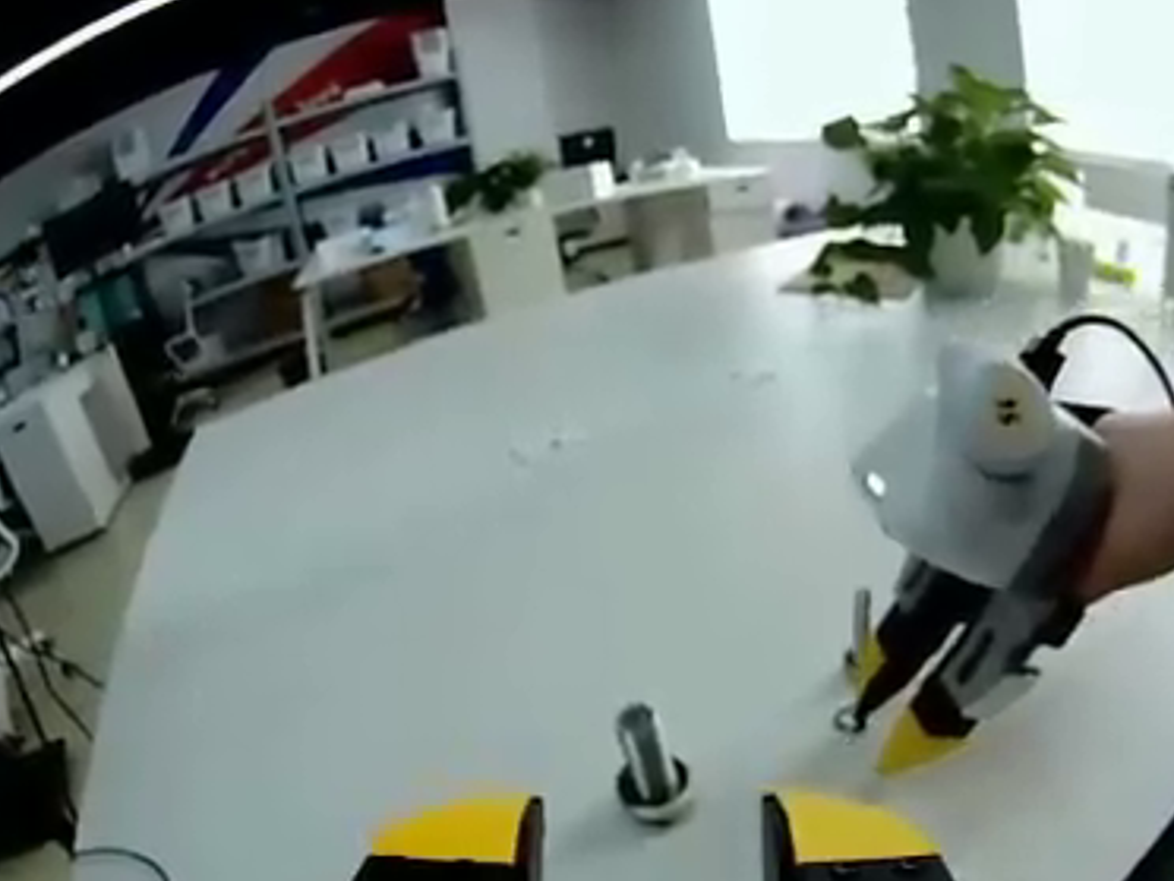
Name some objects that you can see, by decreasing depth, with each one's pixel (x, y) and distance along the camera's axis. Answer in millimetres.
black computer monitor: [582, 146], 3664 mm
white cabinet: [743, 216], 3325 mm
white desk: [708, 213], 3282 mm
green potted plant: [500, 184], 3227 mm
white cabinet: [512, 257], 2991 mm
white desk: [506, 263], 2989 mm
green potted plant: [964, 172], 800 mm
silver metal bolt: [639, 737], 273 mm

